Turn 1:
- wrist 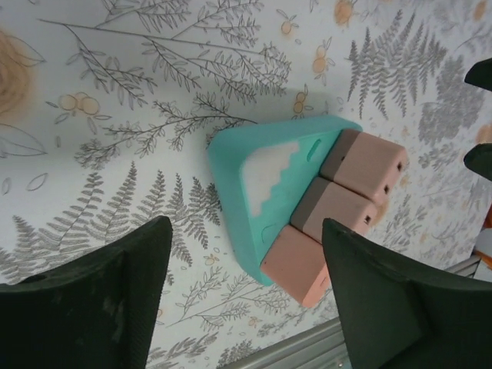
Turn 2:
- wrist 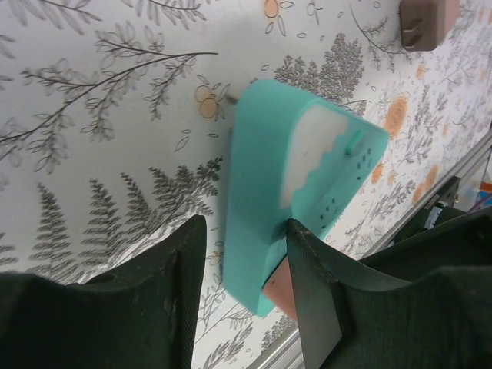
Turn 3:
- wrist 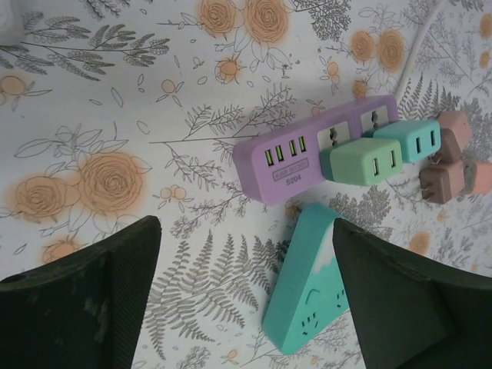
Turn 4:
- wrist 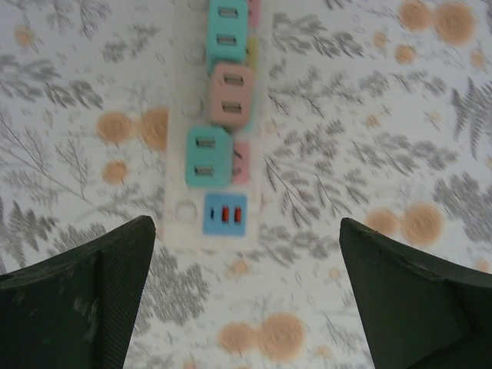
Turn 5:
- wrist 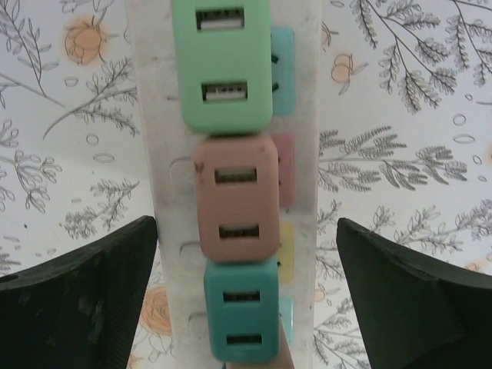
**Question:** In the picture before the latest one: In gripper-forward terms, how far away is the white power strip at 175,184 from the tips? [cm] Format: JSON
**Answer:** {"value_cm": 7.3}

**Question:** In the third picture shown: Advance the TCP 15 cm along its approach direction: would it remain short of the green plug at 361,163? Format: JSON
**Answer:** {"value": false}

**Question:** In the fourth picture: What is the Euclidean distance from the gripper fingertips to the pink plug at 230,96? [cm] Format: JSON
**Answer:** {"value_cm": 8.9}

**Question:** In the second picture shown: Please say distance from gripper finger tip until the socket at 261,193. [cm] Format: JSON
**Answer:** {"value_cm": 2.0}

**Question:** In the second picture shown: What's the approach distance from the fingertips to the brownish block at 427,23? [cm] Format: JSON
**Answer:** {"value_cm": 15.8}

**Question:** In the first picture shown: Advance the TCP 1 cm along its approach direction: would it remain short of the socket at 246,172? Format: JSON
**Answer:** {"value": true}

